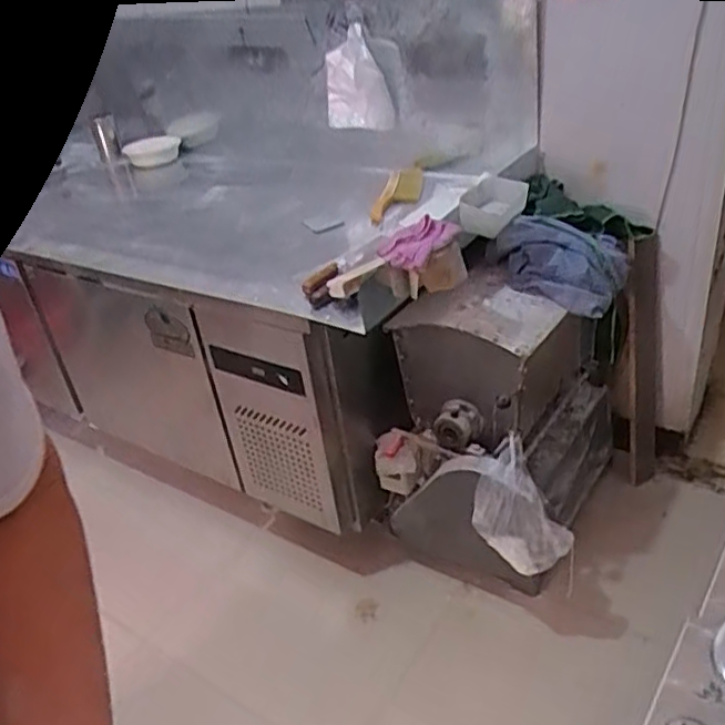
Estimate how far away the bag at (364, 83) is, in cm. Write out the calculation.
Edges: (358, 22), (363, 129)
True size ≈ 25.0 cm
Size in pixels = √((363 - 358)² + (129 - 22)²) = 107 px
Focal length ≈ 710 px
Distance = focal length × true size / size in pixels = 710 × 25.0 / 107 = 165.9 cm
